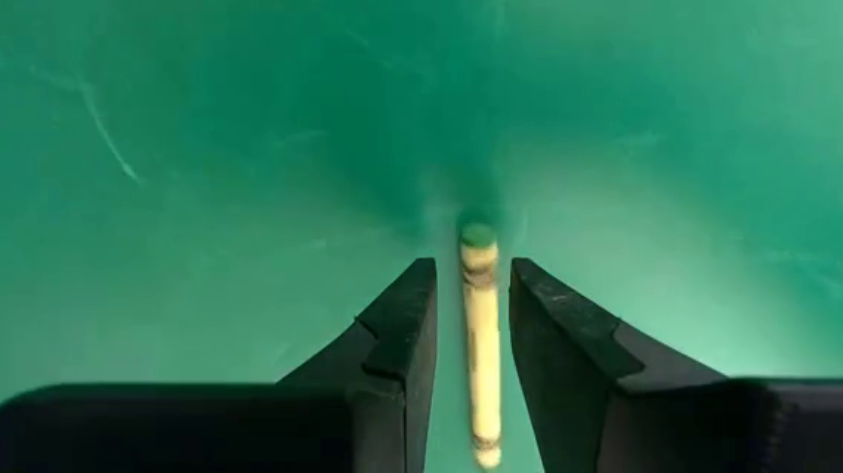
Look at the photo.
What forward distance along the gripper's pointing direction separates the fingertips from the yellow-green crayon @ (479,340) (inches)?
0.3 inches

In the gripper's own coordinates, how far up or down is the yellow-green crayon @ (479,340) from its approach axis?
Options: down: 0.8 inches | up: 0.8 inches
down: 0.8 inches

